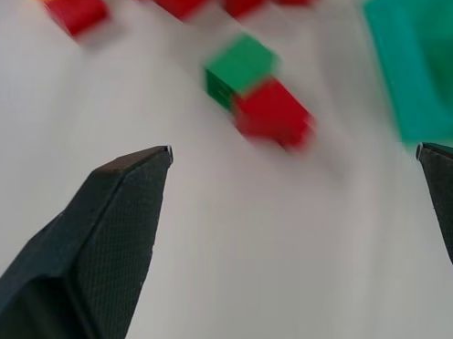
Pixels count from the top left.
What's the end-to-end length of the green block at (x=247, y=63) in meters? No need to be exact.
About 0.05m

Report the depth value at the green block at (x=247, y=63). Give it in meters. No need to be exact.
About 0.22m

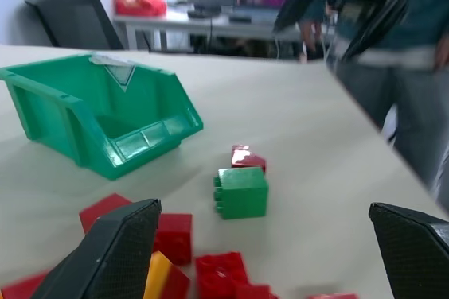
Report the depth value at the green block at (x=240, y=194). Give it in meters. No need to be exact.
About 0.26m

